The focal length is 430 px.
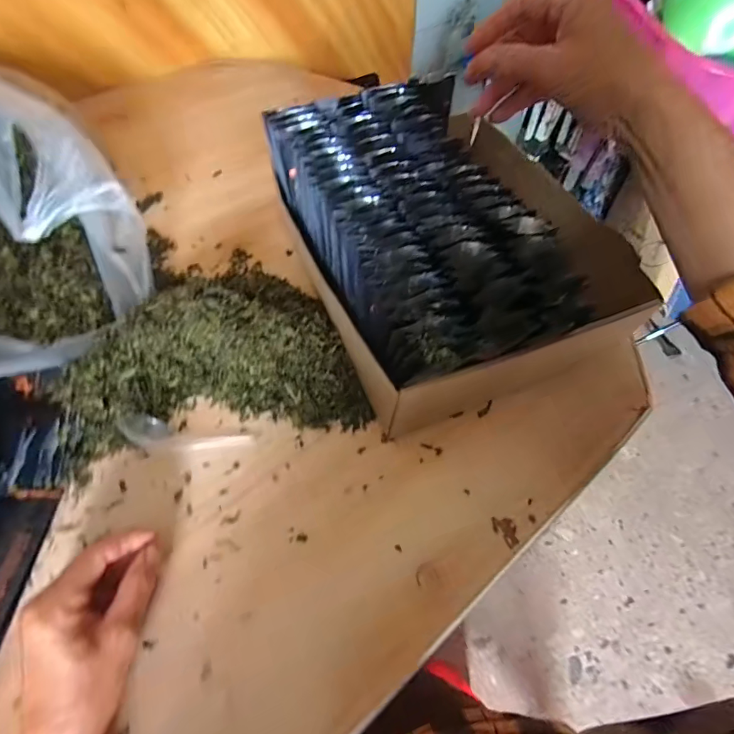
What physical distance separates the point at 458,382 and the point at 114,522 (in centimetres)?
31.6

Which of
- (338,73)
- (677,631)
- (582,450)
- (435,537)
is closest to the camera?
(435,537)

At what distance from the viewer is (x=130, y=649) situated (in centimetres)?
26.5

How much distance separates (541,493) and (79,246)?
19.85 inches

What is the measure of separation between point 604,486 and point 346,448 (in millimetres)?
1003

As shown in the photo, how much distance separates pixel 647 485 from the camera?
1.112 metres

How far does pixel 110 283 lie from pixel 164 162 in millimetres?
269

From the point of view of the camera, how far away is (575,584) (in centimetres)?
100.6

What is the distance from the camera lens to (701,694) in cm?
88.5

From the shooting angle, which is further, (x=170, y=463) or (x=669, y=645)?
(x=669, y=645)

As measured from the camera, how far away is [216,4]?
0.685 meters

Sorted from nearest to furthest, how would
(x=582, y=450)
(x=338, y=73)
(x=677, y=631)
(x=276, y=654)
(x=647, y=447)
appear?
(x=276, y=654) < (x=582, y=450) < (x=338, y=73) < (x=677, y=631) < (x=647, y=447)

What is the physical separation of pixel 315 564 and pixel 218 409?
161 millimetres

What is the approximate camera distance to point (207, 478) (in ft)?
1.175

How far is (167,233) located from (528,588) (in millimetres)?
1018

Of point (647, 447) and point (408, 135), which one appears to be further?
point (647, 447)

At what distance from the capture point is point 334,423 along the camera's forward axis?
0.387 meters

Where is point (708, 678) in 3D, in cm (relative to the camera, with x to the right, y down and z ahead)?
(72.1, 65.8, 90.3)

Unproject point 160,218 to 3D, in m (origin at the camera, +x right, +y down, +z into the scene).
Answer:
(-0.252, -0.182, 0.522)

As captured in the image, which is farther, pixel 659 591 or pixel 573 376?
pixel 659 591

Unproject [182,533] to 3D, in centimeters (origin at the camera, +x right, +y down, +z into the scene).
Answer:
(-14.6, 13.1, 33.7)

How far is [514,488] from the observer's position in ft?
1.205

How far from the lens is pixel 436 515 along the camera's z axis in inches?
13.90
